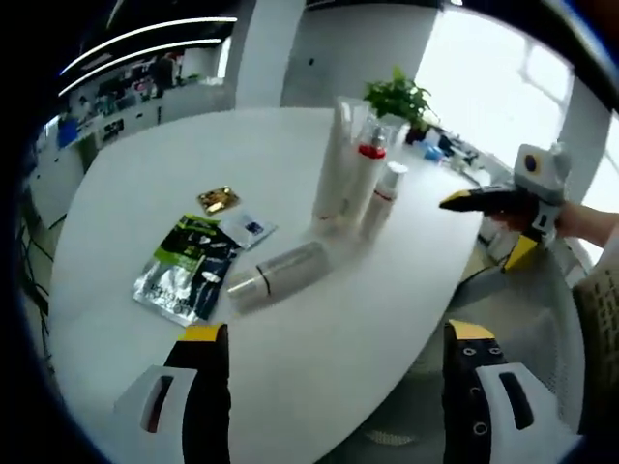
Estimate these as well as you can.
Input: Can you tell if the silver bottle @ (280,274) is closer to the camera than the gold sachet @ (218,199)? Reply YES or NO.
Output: YES
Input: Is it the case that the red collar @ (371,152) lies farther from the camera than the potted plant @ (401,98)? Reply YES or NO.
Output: NO
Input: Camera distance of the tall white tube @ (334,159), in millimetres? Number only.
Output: 213
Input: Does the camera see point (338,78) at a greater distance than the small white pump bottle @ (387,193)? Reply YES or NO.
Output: YES
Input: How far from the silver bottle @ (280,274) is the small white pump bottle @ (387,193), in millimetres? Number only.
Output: 159
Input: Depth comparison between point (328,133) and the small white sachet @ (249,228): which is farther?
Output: point (328,133)
